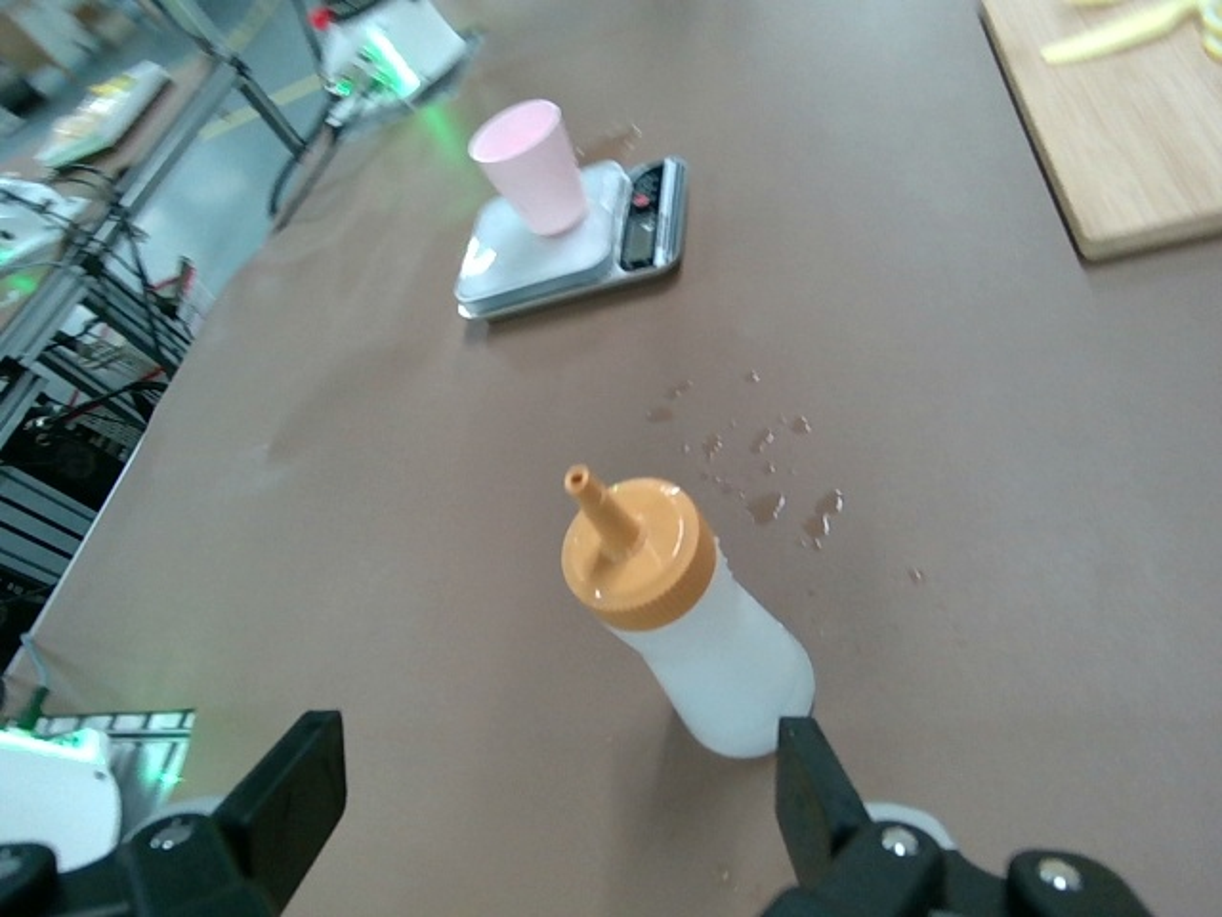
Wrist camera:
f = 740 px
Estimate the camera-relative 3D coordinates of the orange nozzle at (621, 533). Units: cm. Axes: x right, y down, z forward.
(0.2, 2.4, 24.7)
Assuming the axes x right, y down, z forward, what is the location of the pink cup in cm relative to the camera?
(-7.2, -23.6, 55.4)
